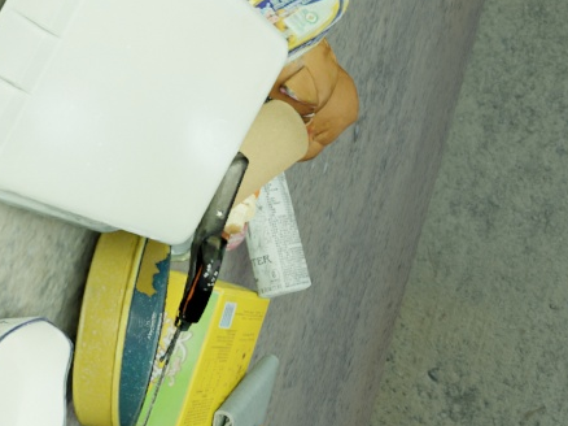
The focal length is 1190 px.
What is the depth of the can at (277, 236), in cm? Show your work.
Opposite edges: (264, 186), (288, 294)
Real size ≈ 11.9 cm
Size in pixels = √((288 - 264)² + (294 - 186)²) = 111 px
Depth = focal length × real size / size in pixels = 1190 × 11.9 / 111 = 127.6 cm
